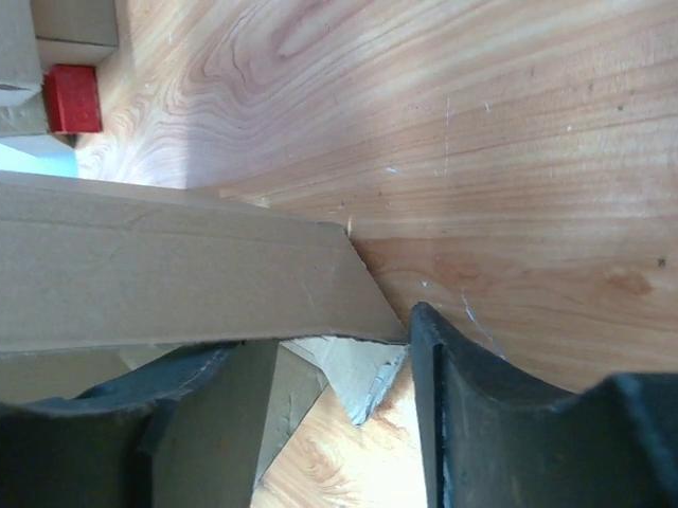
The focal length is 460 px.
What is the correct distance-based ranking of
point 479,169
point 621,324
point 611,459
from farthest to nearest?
1. point 479,169
2. point 621,324
3. point 611,459

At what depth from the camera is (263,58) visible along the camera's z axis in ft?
0.698

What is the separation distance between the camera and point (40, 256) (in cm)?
9.7

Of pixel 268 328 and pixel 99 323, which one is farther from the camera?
pixel 268 328

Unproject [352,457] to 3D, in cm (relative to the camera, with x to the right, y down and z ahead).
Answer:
(0.6, 9.2, 20.4)

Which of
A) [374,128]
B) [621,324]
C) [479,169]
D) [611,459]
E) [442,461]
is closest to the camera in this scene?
[611,459]

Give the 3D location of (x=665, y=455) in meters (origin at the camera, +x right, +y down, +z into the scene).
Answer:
(0.022, 0.014, 0.030)

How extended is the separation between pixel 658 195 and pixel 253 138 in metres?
0.183

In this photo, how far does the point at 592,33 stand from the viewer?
99mm

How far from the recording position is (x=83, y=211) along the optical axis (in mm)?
112

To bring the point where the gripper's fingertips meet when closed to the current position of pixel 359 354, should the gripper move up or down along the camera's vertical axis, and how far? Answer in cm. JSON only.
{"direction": "down", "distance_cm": 2.2}

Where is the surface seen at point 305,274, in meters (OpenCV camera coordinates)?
(-0.010, 0.006, 0.143)

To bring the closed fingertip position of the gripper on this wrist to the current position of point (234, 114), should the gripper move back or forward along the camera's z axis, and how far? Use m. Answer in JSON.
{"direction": "forward", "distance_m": 0.094}

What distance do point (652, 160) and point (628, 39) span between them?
0.026 m

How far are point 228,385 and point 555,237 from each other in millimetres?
86

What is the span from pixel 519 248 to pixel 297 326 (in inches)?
2.53

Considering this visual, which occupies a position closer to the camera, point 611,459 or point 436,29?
point 611,459

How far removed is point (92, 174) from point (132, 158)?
0.644 ft

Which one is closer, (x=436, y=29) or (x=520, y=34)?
(x=520, y=34)

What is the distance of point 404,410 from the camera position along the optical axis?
0.561 ft

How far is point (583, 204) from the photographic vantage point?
10.6 cm

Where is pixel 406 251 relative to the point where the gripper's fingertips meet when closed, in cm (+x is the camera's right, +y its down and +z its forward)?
(2.2, -1.8, 0.7)

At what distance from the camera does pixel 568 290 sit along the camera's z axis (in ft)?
0.369

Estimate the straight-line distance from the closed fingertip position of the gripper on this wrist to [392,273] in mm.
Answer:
25

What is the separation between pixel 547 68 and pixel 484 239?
48mm

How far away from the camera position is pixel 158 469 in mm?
64

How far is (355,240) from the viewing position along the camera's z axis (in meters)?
0.178
